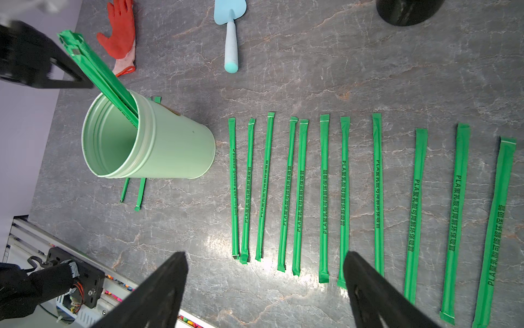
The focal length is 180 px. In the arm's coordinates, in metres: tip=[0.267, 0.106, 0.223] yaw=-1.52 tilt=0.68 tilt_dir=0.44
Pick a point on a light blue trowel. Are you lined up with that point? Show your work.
Light blue trowel: pixel (233, 11)
Spot straight below the gripper: (302, 214)
Offset right in the image ≈ -0.126 m
Offset up in the image ≈ 0.366 m
Image right, in the arm's axes = (cos(yaw), sin(yaw)) = (cos(-1.52), sin(-1.52)) = (0.051, -0.999)
Image up, in the arm's axes = (-sin(yaw), cos(yaw)) = (0.999, 0.051)
Move = offset right × image right + offset up × image up = -0.126 × (0.051, -0.999) + 0.366 × (0.999, 0.051) = (0.359, 0.145) m
Goal = tip + move = (0.267, 0.106) + (0.359, 0.145) = (0.626, 0.251) m
Distance to move = √(0.359² + 0.145²) = 0.387 m
Lined up (within 0.02 m)? 0.387 ≥ 0.02, so no
